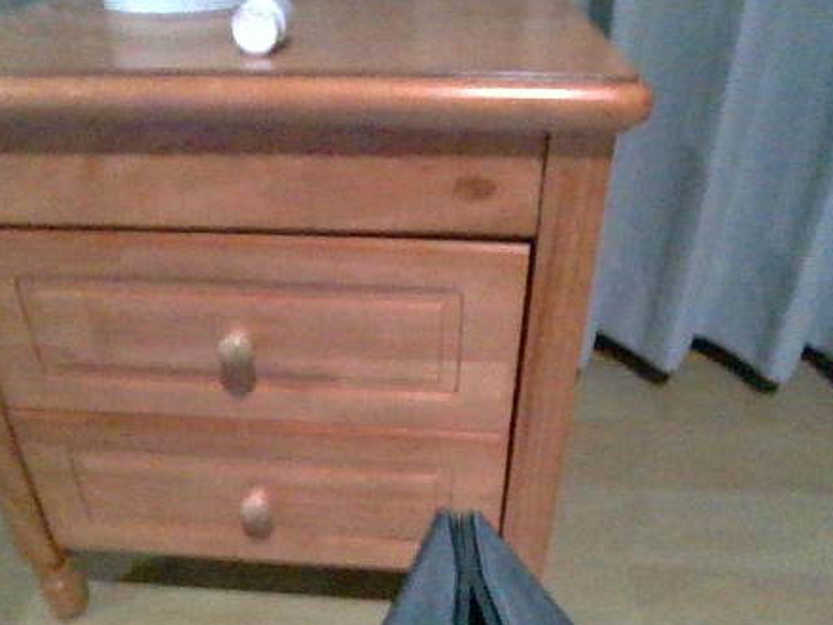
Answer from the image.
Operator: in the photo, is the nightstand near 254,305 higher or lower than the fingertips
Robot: Higher.
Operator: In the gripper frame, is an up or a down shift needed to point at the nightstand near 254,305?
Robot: Down.
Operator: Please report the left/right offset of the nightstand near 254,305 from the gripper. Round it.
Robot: 10 cm to the left.
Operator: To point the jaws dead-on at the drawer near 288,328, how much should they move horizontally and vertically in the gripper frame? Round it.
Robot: 8 cm to the left, 16 cm down.
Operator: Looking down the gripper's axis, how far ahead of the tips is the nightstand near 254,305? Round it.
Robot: 38 cm.
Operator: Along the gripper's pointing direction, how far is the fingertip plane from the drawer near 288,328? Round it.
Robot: 38 cm.
